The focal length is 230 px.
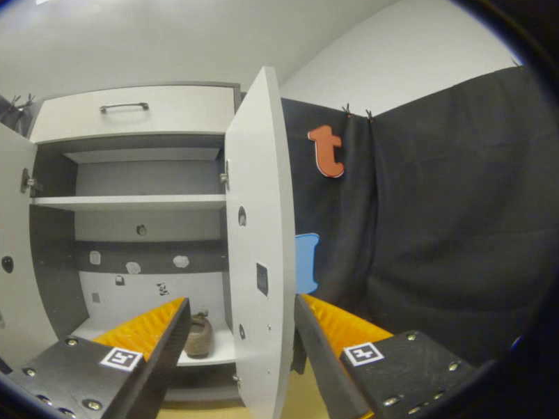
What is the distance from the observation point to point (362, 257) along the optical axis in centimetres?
96.6

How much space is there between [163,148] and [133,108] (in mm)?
154

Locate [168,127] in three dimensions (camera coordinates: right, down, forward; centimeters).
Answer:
(-22.1, -19.4, 39.0)

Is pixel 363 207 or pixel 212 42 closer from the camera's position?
pixel 363 207

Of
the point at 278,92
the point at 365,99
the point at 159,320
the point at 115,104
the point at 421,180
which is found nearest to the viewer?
the point at 159,320

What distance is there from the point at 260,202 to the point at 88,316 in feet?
2.505

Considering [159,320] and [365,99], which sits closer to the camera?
[159,320]

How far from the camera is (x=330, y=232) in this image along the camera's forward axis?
0.923m

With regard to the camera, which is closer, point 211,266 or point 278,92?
point 278,92

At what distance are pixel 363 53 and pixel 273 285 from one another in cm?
206.0

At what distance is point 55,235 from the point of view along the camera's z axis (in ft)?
1.198

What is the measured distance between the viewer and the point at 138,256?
0.576 meters

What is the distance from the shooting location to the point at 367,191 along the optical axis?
99.8 centimetres

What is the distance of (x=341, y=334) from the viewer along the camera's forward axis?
0.330 feet

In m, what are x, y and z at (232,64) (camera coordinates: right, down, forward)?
(-0.421, -1.755, 1.878)

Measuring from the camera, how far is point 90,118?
1.037 feet

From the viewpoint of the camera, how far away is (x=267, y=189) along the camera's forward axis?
0.759ft

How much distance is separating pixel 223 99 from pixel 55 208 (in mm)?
562

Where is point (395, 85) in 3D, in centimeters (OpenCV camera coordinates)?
(81.8, -90.3, 113.7)

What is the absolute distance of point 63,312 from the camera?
12.83 inches

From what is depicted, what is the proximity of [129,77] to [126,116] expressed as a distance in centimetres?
218.9

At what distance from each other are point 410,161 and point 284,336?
3.399 feet

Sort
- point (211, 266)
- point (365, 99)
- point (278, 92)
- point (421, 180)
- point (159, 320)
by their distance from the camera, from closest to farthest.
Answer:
point (159, 320) < point (278, 92) < point (211, 266) < point (421, 180) < point (365, 99)
